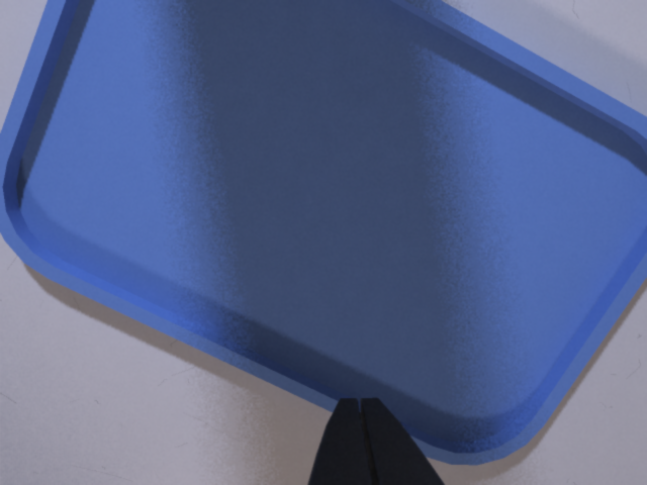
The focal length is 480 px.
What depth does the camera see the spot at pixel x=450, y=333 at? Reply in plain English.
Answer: About 8.7 in.
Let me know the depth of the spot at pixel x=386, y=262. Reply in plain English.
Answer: It's 8.4 in away.
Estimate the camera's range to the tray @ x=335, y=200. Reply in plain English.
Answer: 8.2 in from the camera.
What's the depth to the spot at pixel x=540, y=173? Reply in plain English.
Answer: About 8.1 in.
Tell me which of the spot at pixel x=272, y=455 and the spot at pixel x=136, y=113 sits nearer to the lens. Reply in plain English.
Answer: The spot at pixel x=136, y=113, it seems.
